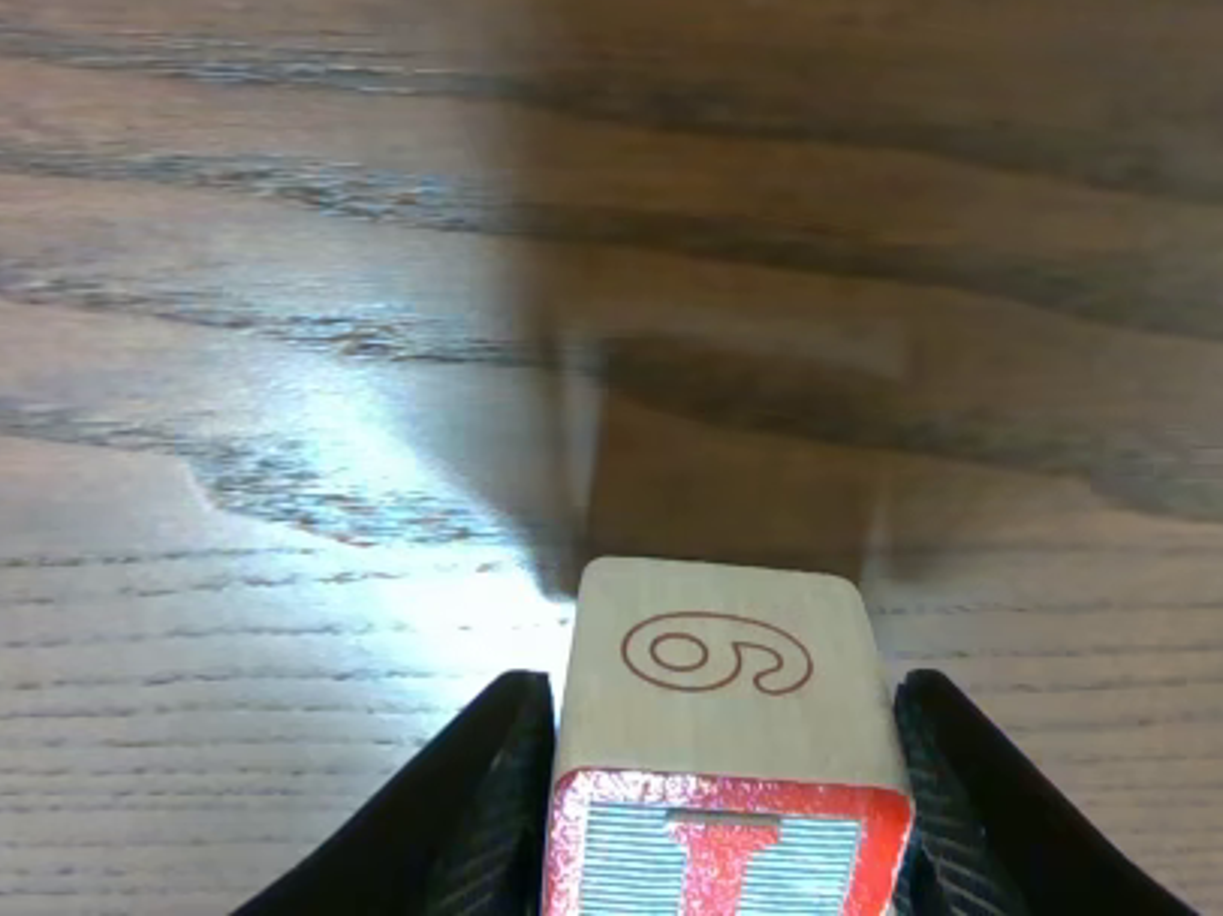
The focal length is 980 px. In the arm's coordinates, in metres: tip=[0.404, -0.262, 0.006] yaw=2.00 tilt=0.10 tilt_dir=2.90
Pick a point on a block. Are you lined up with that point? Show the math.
Block: pixel (727, 775)
Spot straight below the gripper: (703, 720)
Offset right in the picture ≈ 0.001 m
Offset up in the picture ≈ 0.007 m (measured in the arm's xy plane; from this camera angle, the point appears below the landing spot)
Picture right, in the arm's axes = (cos(yaw), sin(yaw)) = (cos(2.00), sin(2.00)) = (-0.416, 0.909)
Picture up, in the arm's axes = (-sin(yaw), cos(yaw)) = (-0.909, -0.416)
Move = offset right × picture right + offset up × picture up = 0.001 × (-0.416, 0.909) + 0.007 × (-0.909, -0.416) = (-0.007, -0.002) m
Goal = tip + move = (0.404, -0.262) + (-0.007, -0.002) = (0.397, -0.264) m
Length of the move = √((-0.007)² + (-0.002)²) = 0.007 m
Lined up (within 0.02 m)? 0.007 < 0.02, so yes
